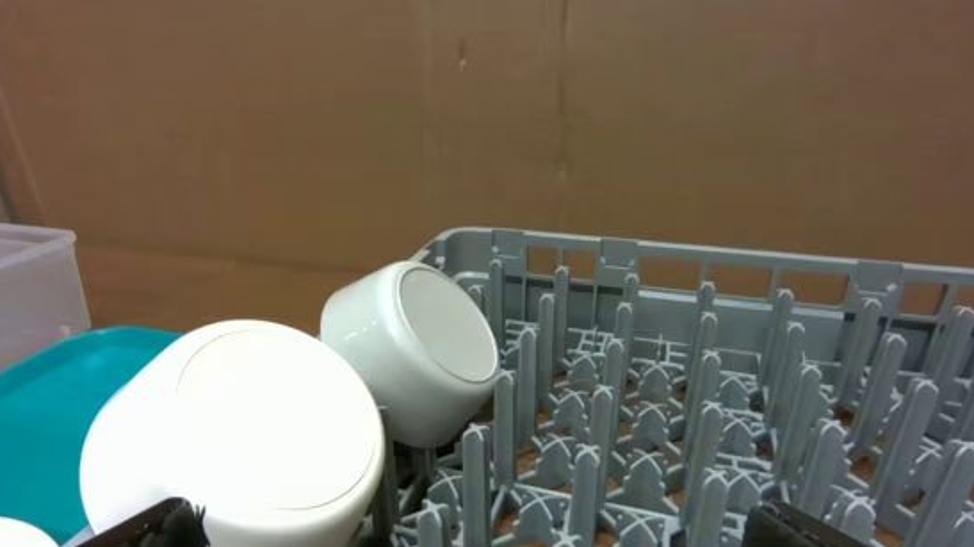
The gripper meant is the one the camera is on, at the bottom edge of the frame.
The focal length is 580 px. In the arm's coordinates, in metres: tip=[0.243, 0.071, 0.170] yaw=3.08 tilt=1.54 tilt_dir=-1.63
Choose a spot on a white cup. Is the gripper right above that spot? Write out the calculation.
White cup: pixel (237, 428)
Where the gripper would land: below the picture
Offset right in the picture ≈ -0.090 m
Offset up in the picture ≈ 0.104 m
Picture right, in the arm's axes = (cos(yaw), sin(yaw)) = (cos(3.08), sin(3.08)) = (-0.998, 0.062)
Picture up, in the arm's axes = (-sin(yaw), cos(yaw)) = (-0.062, -0.998)
Move = offset right × picture right + offset up × picture up = -0.090 × (-0.998, 0.062) + 0.104 × (-0.062, -0.998) = (0.083, -0.109) m
Target = tip + move = (0.243, 0.071) + (0.083, -0.109) = (0.326, -0.038) m
Distance to move = √(0.083² + (-0.109)²) = 0.137 m
Lined up (within 0.02 m)? 0.137 ≥ 0.02, so no
